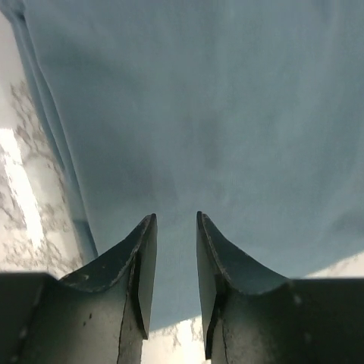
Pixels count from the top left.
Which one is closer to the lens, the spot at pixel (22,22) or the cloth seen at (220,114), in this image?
spot at pixel (22,22)
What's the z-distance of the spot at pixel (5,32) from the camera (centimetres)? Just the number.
14.8
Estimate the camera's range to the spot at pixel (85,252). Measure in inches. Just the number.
7.9
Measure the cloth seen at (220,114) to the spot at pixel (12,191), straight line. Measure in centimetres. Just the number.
13.6
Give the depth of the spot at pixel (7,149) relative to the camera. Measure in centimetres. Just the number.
16.5
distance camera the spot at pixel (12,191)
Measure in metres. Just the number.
0.173
